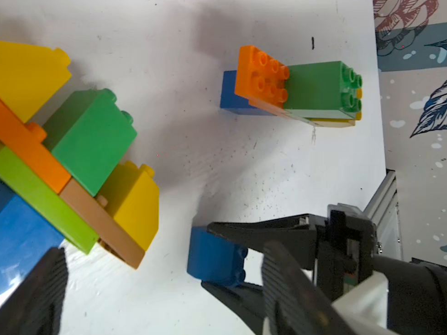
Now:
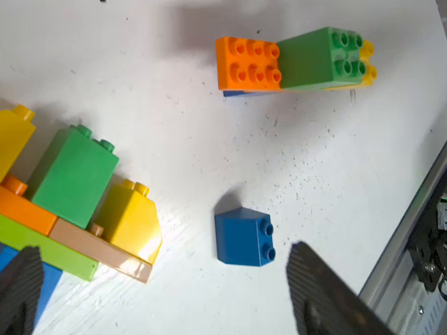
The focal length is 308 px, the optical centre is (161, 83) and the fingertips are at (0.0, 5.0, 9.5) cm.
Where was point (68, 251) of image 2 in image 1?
[74, 216]
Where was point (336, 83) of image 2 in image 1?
[336, 114]
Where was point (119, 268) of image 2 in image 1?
[114, 247]
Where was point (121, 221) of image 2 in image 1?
[125, 199]
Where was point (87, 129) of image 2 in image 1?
[113, 96]
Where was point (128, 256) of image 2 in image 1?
[126, 236]
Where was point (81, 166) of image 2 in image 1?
[103, 131]
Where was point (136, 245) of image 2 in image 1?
[135, 227]
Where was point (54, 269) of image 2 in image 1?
[58, 233]
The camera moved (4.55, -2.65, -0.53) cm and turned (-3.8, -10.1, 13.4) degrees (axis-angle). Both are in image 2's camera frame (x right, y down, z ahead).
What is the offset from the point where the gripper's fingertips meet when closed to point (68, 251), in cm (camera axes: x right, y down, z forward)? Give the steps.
Match in image 1: (74, 216)
Lens distortion: small
Without the rotation = (74, 216) rotated by (3.8, 10.1, -13.4) degrees = (160, 199)
Shift in x = 160 - 68 = 92 px
Pixels from centre = 160 - 161 = -1 px
Depth = (focal length * move right - pixels from centre * move ahead) / shift = (308 * 4.55 - (-1) * (-0.53)) / 92 = (1401.4 - 0.53) / 92 = 1400.87 / 92 = 15.2 cm
Right of the camera ~ -4.6 cm
Down from the camera ~ 7.8 cm
Offset = (right, down, depth) - fingertips = (-4.6, 7.8, 15.2) - (0.0, 5.0, 9.5) = (-4.6, 2.8, 5.7) cm
Would closing now pinch that exact spot? no
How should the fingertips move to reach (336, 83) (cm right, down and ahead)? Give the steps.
Match in image 1: (336, 114)
Lens distortion: small
Without the rotation = (336, 114) rotated by (3.8, 10.1, -13.4) degrees = (417, 43)
Shift in x = 417 - 336 = 81 px
Pixels from centre = 417 - 161 = 256 px
Depth = (focal length * move right - pixels from centre * move ahead) / shift = (308 * 4.55 - 256 * (-0.53)) / 81 = (1401.4 - (-135.68)) / 81 = 1537.08 / 81 = 19.0 cm
Right of the camera = (x - centre x) * depth / focal length = (336 - 161) * 19.0 / 308 = 10.8 cm
Down from the camera = (y - centre y) * depth / focal length = (83 - 83) * 19.0 / 308 = 0.0 cm
Offset = (right, down, depth) - fingertips = (10.8, 0.0, 19.0) - (0.0, 5.0, 9.5) = (10.8, -5.0, 9.5) cm
Would closing now pinch that exact spot? no
